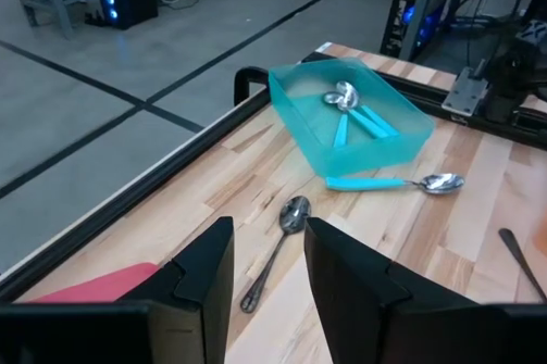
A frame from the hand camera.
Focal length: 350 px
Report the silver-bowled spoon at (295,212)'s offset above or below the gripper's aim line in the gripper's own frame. 15.1 cm down.
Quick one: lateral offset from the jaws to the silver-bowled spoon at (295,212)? 6.4 cm right.
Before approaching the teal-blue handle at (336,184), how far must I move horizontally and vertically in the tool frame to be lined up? 13.0 cm right, 13.3 cm down.
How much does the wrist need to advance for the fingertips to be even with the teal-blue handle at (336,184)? Roughly 37.1 cm.
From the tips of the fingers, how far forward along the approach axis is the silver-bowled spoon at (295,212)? Roughly 31.8 cm.
